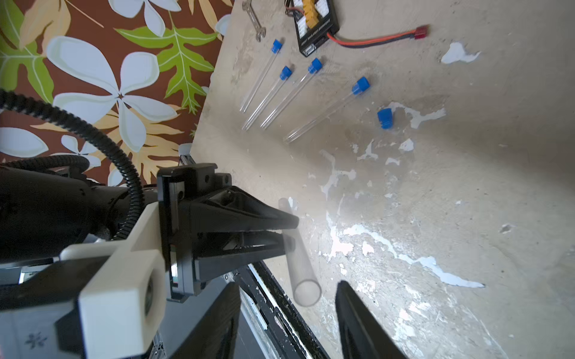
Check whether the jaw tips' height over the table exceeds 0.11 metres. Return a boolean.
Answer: True
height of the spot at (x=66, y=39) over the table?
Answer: 0.29 metres
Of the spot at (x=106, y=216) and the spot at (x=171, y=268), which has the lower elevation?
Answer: The spot at (x=171, y=268)
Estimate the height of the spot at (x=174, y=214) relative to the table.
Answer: 0.21 metres
